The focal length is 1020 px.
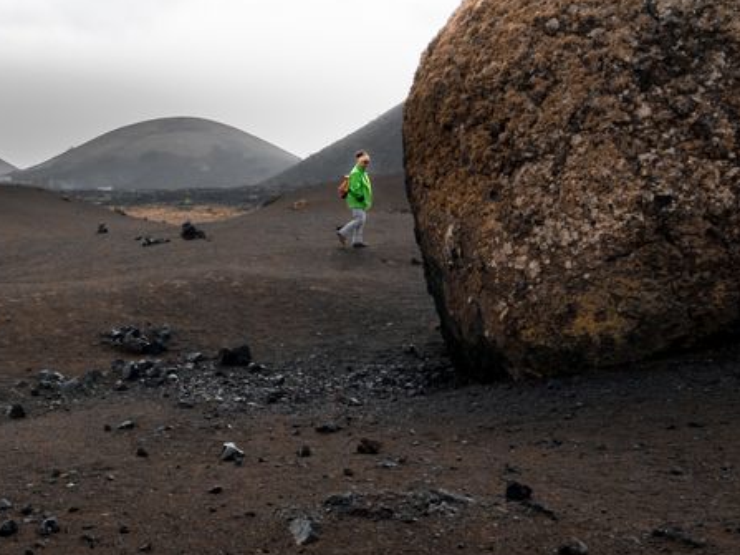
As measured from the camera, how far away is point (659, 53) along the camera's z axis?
831cm

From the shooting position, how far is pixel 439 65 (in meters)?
9.25

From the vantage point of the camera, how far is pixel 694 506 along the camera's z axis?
18.9 feet

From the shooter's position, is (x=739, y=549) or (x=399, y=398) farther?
(x=399, y=398)

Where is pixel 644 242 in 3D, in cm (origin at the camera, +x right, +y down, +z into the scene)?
(209, -27, 817)

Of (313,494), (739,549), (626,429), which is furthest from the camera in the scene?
(626,429)

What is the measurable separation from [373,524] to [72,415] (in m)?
4.09

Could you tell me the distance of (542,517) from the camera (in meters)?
5.50

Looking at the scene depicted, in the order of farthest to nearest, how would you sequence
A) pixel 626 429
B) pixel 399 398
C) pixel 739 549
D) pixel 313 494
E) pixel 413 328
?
pixel 413 328 → pixel 399 398 → pixel 626 429 → pixel 313 494 → pixel 739 549

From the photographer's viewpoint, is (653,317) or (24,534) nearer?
(24,534)

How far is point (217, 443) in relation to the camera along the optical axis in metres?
7.48

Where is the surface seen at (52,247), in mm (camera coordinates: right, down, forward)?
(-6325, -588, 19709)

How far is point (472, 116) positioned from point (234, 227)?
14389mm

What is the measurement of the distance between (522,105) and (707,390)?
2.68m

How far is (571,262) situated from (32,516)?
4.60 m

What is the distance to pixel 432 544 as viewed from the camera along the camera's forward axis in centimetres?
511

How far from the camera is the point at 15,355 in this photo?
10686mm

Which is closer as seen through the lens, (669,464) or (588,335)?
(669,464)

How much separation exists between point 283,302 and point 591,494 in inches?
279

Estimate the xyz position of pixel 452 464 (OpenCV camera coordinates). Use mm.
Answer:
(515, 1199, 6688)

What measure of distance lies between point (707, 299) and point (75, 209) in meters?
30.8

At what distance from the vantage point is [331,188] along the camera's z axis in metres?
41.1

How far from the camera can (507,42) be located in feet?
28.7
